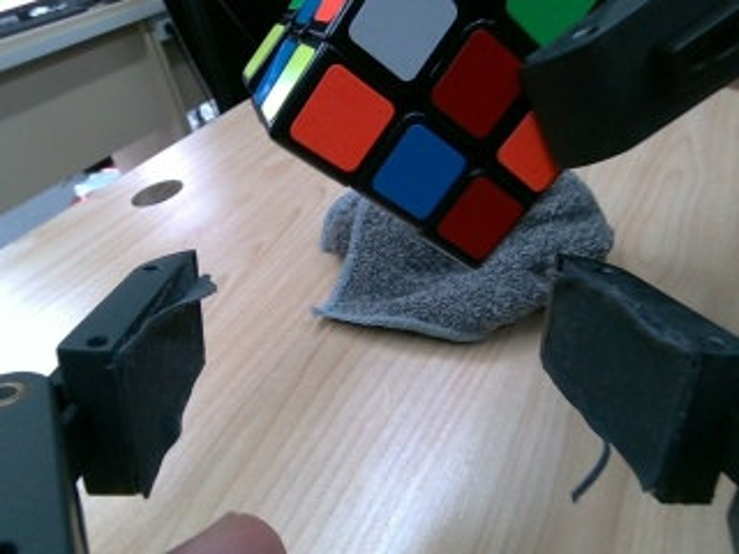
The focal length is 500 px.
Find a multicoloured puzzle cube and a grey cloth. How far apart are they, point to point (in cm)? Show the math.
Multicoloured puzzle cube: at (382, 79), depth ≈ 9.2 cm
Grey cloth: at (407, 289), depth ≈ 25.2 cm
Difference across the image ≈ 5.3 cm
Depth difference = 25.2 − 9.2 = 16.0 cm
Straight-line distance = √(difference across the image² + depth difference²) = √(5.3² + 16.0²) = 16.9 cm
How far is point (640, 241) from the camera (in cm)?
26.4
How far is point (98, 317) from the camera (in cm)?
7.6
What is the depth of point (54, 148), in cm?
154.3
